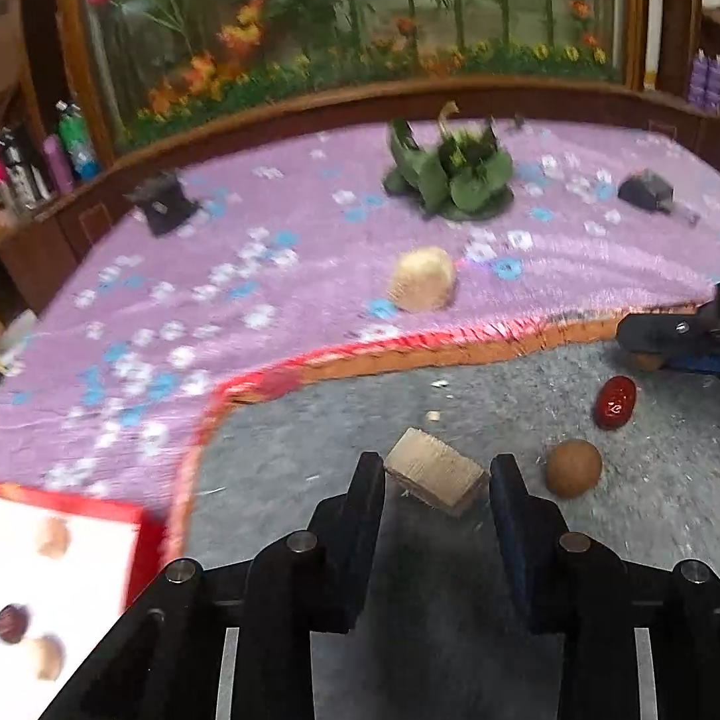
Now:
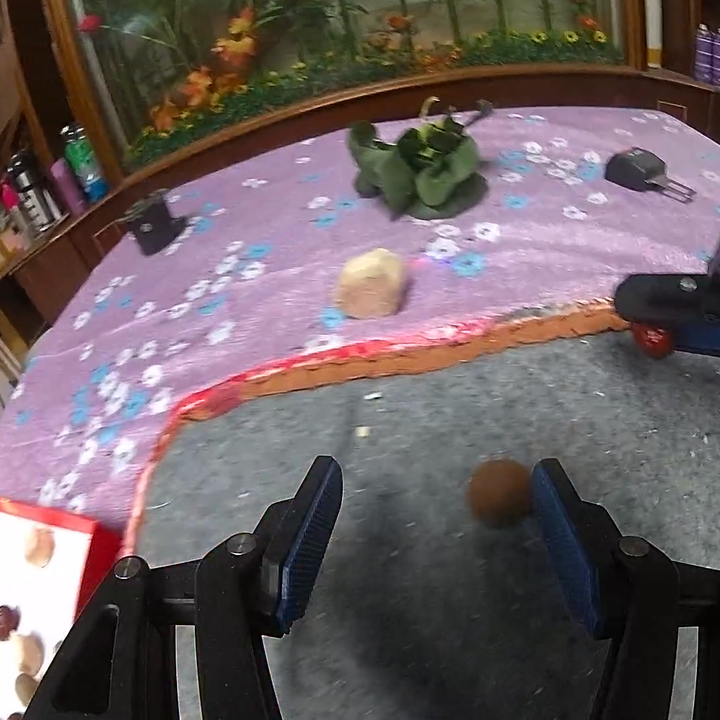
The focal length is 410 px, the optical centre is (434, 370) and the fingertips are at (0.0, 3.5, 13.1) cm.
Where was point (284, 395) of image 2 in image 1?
[348, 380]
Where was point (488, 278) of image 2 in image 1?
[528, 283]
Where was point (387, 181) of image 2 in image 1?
[425, 184]
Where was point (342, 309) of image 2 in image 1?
[395, 302]
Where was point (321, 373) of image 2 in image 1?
[386, 360]
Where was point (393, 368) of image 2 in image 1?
[456, 359]
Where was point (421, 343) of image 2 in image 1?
[479, 337]
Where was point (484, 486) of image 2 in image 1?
[563, 463]
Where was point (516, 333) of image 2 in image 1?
[564, 333]
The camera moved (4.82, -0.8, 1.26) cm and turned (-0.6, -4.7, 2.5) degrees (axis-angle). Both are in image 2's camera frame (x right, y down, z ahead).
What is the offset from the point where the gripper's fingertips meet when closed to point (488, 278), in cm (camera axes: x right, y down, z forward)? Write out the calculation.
Match in image 1: (528, 283)
Lens distortion: small
With the camera's turn undone = (528, 283) rotated by (0.6, 4.7, -2.5) degrees = (560, 272)
Parallax in x = 560 − 488 = 72 px
Pixels from centre = 560 − 434 = 126 px
Depth = (focal length × move right − pixels from centre × move ahead) ÷ parallax = (410 × 4.82 − 126 × 1.26) ÷ 72 = (1976.2 − 158.76) ÷ 72 = 1817.44 ÷ 72 = 25.2 cm
Right of the camera = (x − centre x) × depth ÷ focal length = (488 − 434) × 25.2 ÷ 410 = 3.3 cm
Down from the camera = (y − centre y) × depth ÷ focal length = (278 − 370) × 25.2 ÷ 410 = -5.7 cm
From the fingertips = (right, down, depth) − fingertips = (3.3, -5.7, 25.2) − (0.0, 3.5, 13.1) = (3.3, -9.2, 12.1) cm
Between the fingers? no
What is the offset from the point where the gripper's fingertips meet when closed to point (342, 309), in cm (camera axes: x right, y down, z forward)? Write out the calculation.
Match in image 1: (395, 302)
Lens distortion: small
With the camera's turn undone = (395, 302) rotated by (0.6, 4.7, -2.5) degrees = (426, 299)
Parallax in x = 426 − 342 = 84 px
Pixels from centre = 426 − 434 = -8 px
Depth = (focal length × move right − pixels from centre × move ahead) ÷ parallax = (410 × 4.82 − (-8) × 1.26) ÷ 84 = (1976.2 − (-10.08)) ÷ 84 = 1986.28 ÷ 84 = 23.6 cm
Right of the camera ≈ -5.5 cm
Down from the camera ≈ -3.6 cm
From the fingertips = (right, down, depth) − fingertips = (-5.5, -3.6, 23.6) − (0.0, 3.5, 13.1) = (-5.5, -7.1, 10.5) cm
Between the fingers? no
